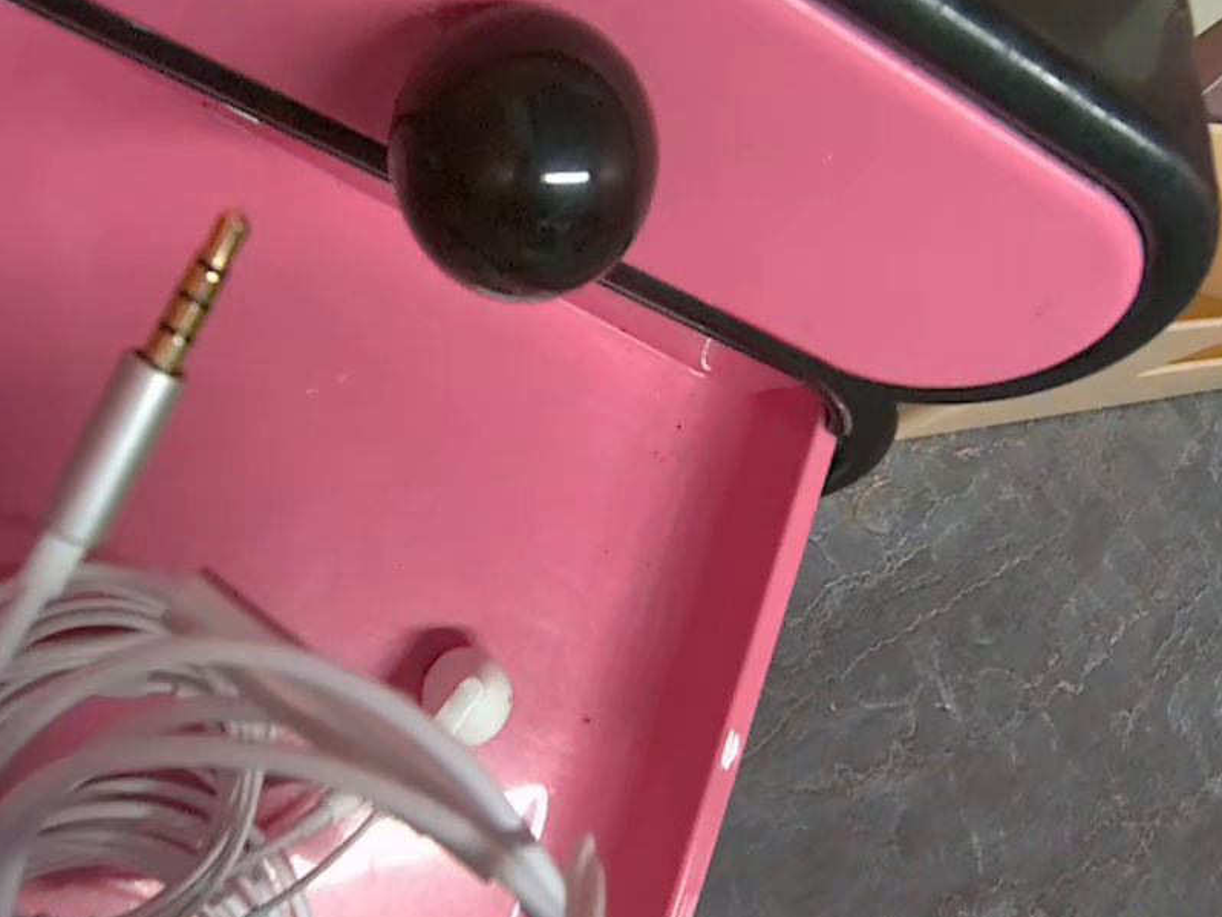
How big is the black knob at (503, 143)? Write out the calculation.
True size: about 2.8 cm
Edge pixels: (406, 95), (644, 214)
Size in pixels = sqrt((644 - 406)^2 + (214 - 95)^2) = 266 px
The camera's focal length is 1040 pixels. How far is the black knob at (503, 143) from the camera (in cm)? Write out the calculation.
Depth = focal length * true size / size in pixels = 1040 * 2.8 / 266 = 10.9 cm
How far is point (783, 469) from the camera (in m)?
0.196
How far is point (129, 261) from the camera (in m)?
0.174
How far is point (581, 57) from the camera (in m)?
0.111
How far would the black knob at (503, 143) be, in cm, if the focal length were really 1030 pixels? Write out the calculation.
Depth = focal length * true size / size in pixels = 1030 * 2.8 / 266 = 10.8 cm
